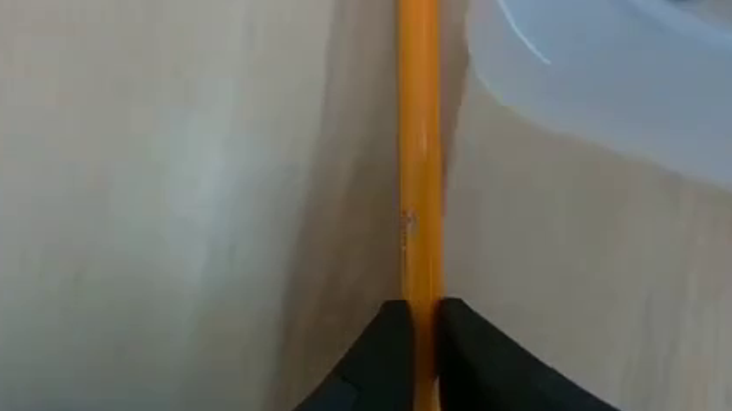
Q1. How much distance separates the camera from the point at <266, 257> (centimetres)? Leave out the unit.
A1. 10.4

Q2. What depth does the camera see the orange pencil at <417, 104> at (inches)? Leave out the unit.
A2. 4.1

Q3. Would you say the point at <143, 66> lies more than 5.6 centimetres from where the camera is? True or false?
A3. True

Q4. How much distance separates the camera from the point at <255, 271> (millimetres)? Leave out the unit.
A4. 104

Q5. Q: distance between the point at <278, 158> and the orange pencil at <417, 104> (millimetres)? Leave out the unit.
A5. 27

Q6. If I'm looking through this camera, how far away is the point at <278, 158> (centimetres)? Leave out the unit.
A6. 10.4

